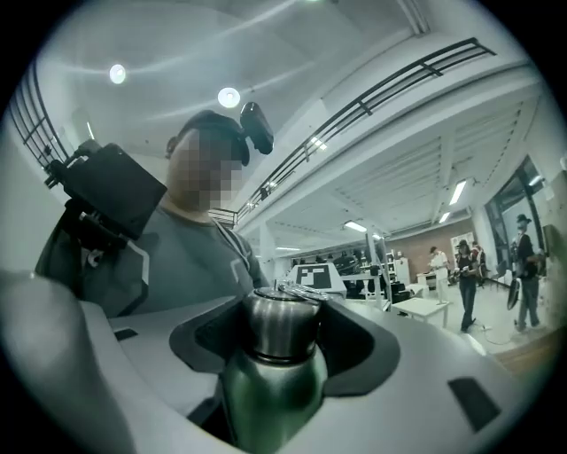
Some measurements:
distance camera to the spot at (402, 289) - 2.00 m
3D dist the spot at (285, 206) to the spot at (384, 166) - 1.81 m
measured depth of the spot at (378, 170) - 1.75 m
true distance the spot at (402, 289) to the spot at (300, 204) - 2.62 m
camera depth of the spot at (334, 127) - 1.90 m
